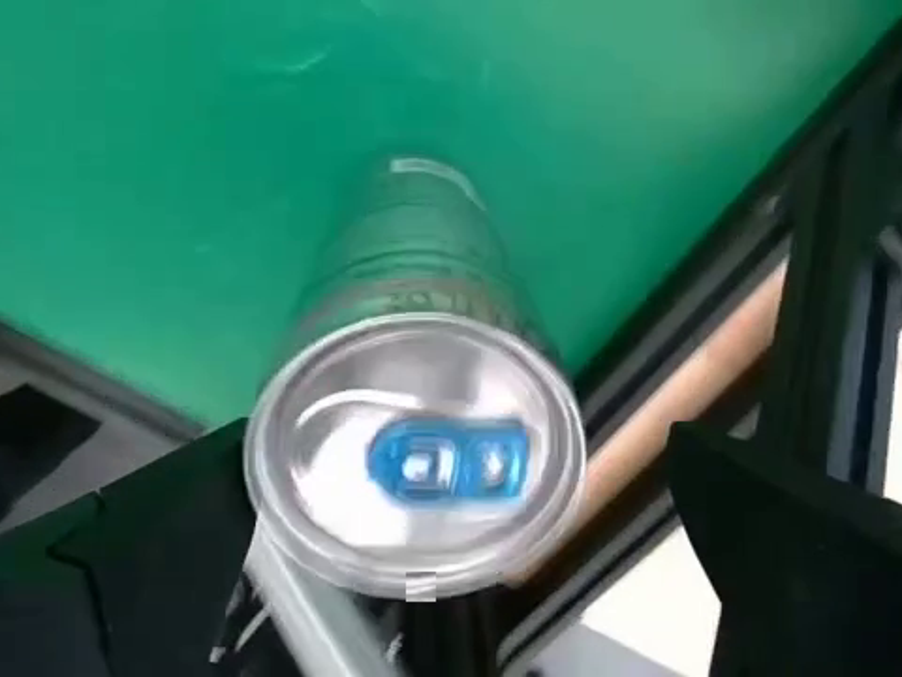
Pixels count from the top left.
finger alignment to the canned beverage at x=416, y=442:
0.010 meters to the left / 0.011 meters up
